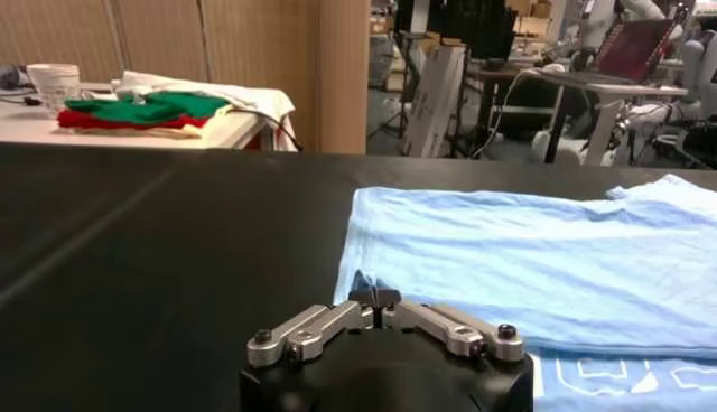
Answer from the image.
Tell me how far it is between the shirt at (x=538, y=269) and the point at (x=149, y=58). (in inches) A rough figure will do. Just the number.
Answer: 75
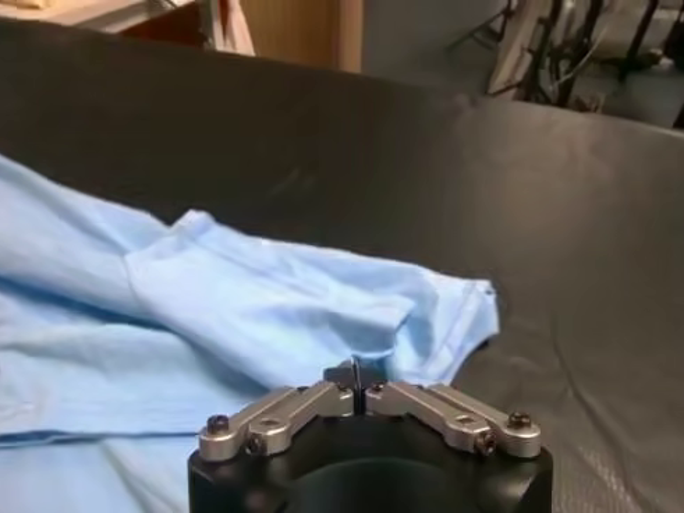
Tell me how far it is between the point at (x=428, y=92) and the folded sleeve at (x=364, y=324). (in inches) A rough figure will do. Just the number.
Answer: 14
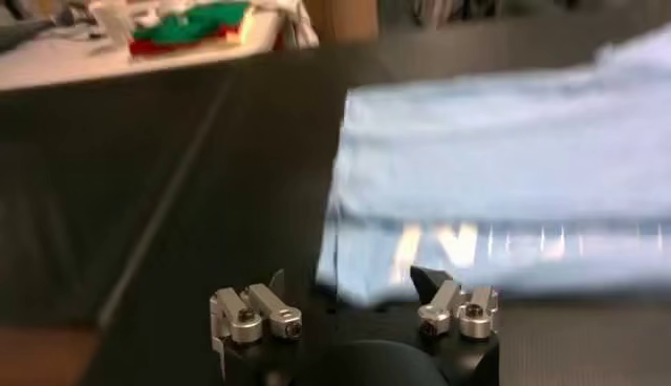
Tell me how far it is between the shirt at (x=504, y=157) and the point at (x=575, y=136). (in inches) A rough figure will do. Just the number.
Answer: 3
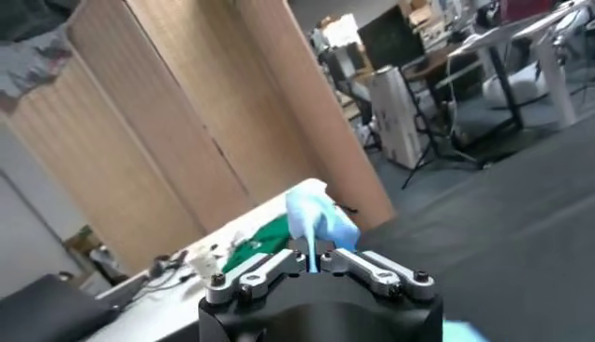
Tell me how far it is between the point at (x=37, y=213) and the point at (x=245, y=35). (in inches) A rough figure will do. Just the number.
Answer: 125
